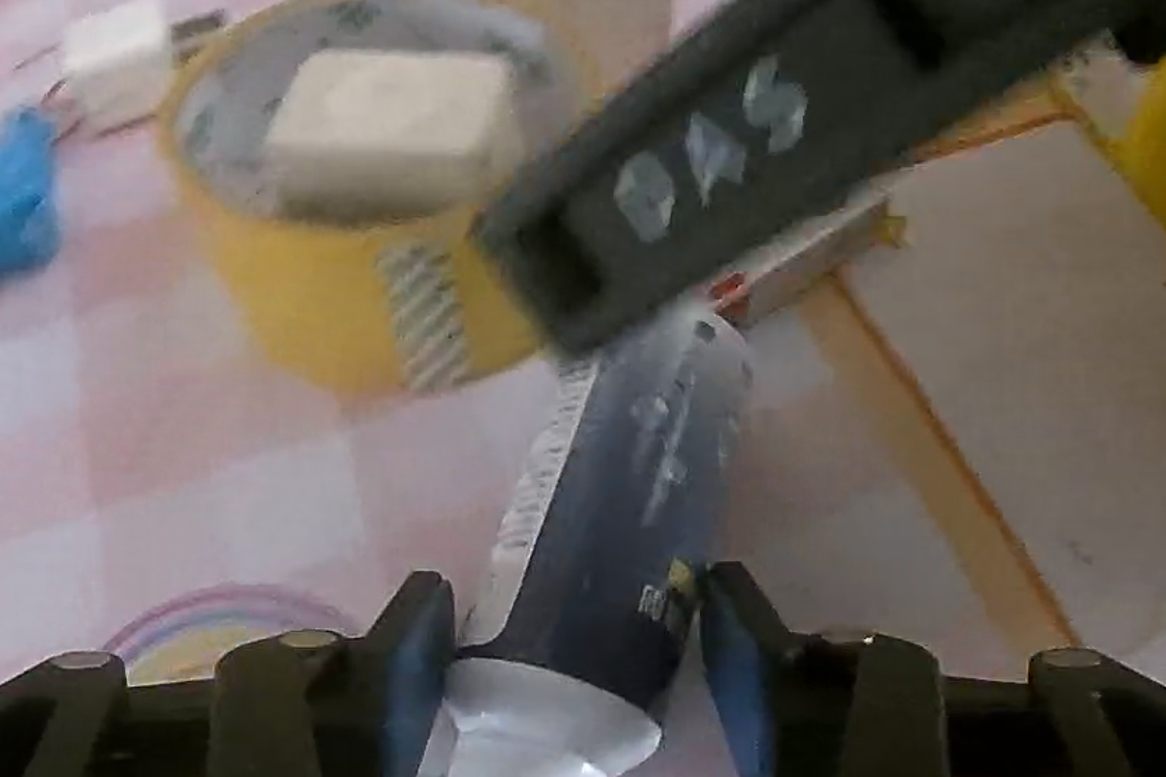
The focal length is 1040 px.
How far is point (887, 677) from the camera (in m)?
0.091
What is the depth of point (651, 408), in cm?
15.2
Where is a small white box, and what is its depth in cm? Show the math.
Position in the image: (374, 137)
Endpoints: (266, 135), (522, 135)
Apparent size = 522 - 266 = 256 px
Real size ≈ 4.7 cm
Depth = focal length × real size / apparent size = 1040 × 4.7 / 256 = 19.1 cm
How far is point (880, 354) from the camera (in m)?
0.212
